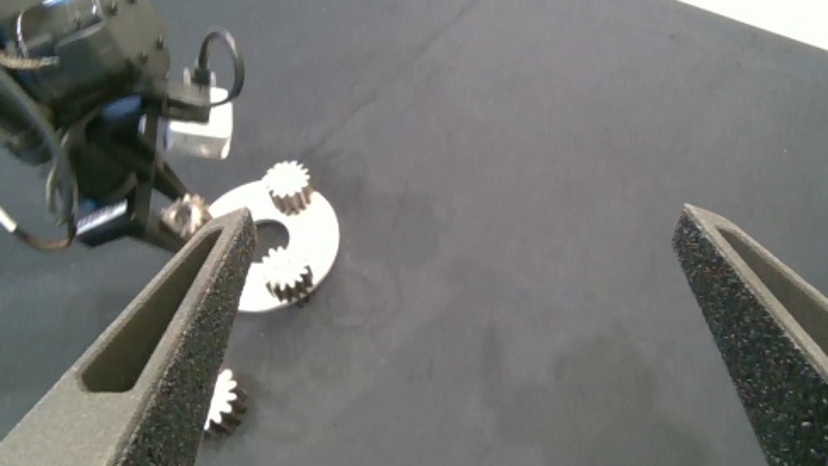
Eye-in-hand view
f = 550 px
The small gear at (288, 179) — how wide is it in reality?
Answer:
About 0.040 meters
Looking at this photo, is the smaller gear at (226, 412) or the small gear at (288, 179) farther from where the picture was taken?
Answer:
The small gear
